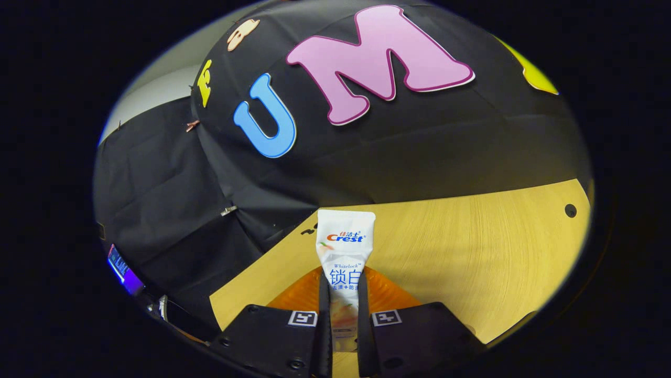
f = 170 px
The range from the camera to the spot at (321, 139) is 448 mm.
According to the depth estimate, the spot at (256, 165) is 693 mm from the camera.
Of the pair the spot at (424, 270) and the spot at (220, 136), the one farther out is the spot at (220, 136).
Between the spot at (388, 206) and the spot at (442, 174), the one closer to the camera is the spot at (442, 174).
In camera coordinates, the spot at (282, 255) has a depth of 557 mm.
